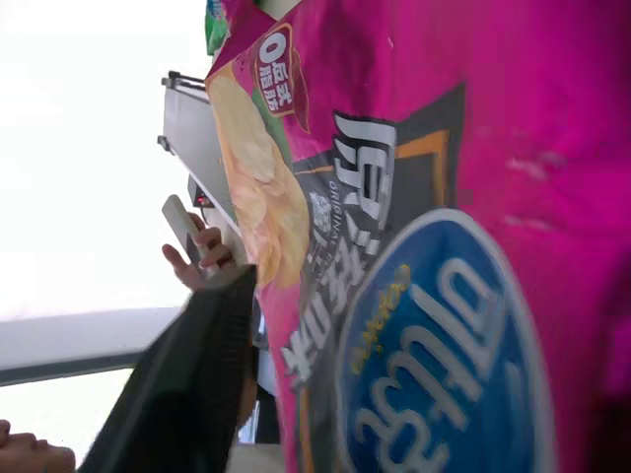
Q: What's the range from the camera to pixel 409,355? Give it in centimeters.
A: It's roughly 8.1 centimeters from the lens.
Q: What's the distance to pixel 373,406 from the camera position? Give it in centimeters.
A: Around 8.4 centimeters.
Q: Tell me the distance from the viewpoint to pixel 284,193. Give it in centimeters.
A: Somewhere near 14.8 centimeters.
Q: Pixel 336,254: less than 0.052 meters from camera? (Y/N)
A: N
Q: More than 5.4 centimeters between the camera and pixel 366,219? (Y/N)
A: Y
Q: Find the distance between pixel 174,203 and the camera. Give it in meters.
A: The depth is 0.555 meters.
